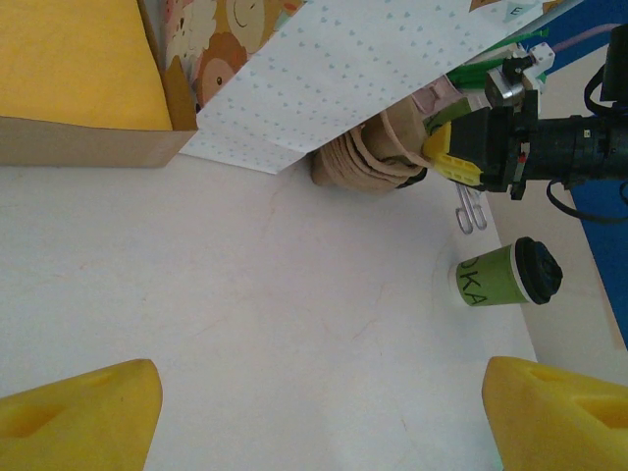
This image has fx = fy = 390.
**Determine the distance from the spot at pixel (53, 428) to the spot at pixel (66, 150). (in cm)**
21.1 cm

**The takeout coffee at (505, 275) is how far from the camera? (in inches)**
19.0 in

